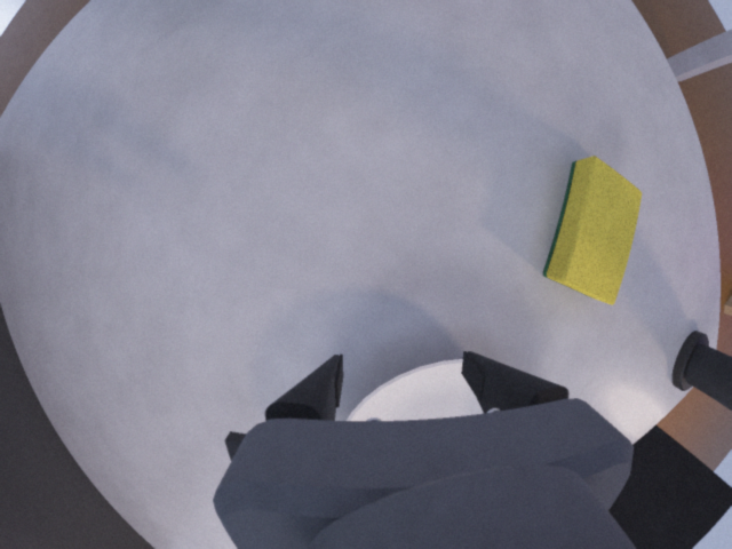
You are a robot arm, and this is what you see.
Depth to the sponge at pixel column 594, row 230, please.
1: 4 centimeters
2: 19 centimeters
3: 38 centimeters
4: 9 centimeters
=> 2
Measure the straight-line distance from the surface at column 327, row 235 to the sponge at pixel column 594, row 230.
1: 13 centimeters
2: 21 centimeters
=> 2
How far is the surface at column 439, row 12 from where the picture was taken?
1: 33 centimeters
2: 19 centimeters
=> 2
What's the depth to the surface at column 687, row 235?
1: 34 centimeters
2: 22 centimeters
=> 2
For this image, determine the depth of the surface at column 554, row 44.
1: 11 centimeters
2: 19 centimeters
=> 2
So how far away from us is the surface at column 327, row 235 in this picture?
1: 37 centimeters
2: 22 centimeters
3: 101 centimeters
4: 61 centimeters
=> 2
